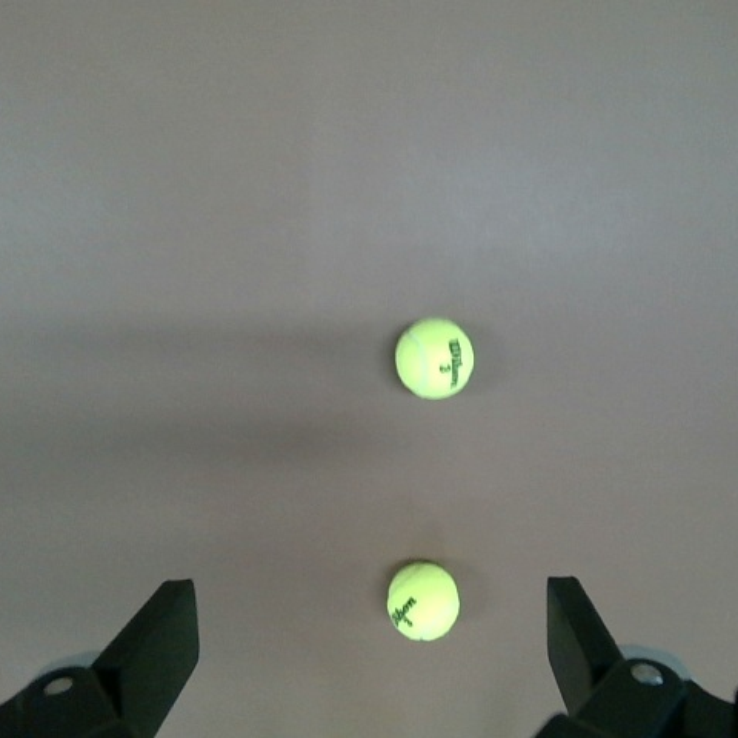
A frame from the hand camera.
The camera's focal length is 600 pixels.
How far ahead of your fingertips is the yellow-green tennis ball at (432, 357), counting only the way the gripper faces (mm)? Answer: 334mm.
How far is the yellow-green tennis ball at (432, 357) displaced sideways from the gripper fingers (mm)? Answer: Right: 32mm.
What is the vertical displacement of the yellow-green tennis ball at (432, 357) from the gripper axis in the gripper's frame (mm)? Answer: Up: 33mm.
